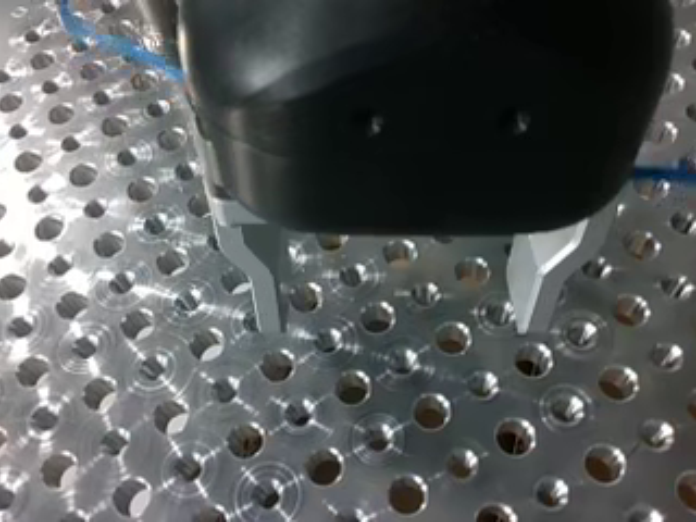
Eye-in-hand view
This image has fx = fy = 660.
whats closer to the camera the spot at (562, 455) or the spot at (146, 159)
Format: JSON
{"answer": "spot at (562, 455)"}
Which is the far one, the spot at (57, 140) or the spot at (85, 396)? Format: JSON
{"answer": "spot at (57, 140)"}
At what distance from the camera does the spot at (46, 303) appear, in centimeters? Format: JSON
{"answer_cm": 18.1}
In three-dimensional space, how far apart are the spot at (455, 436) and the spot at (146, 159), in centimeters? Format: JSON
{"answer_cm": 12.4}
Range to the spot at (455, 436), in centimeters? Format: JSON
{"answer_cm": 15.4}
